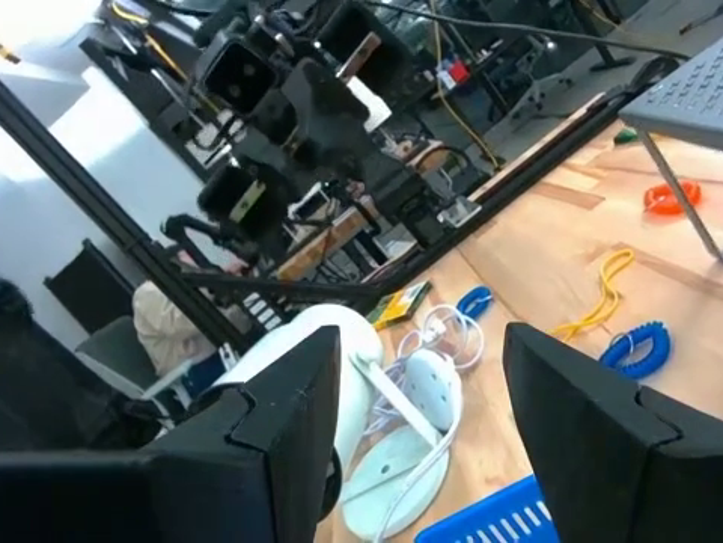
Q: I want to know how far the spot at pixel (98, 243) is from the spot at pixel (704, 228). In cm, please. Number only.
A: 402.7
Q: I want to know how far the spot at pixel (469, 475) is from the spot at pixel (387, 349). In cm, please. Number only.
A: 28.3
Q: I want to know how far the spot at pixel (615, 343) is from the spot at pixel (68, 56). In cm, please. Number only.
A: 389.4
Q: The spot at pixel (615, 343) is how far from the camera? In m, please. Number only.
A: 0.341
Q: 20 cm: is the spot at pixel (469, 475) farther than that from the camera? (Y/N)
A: Y
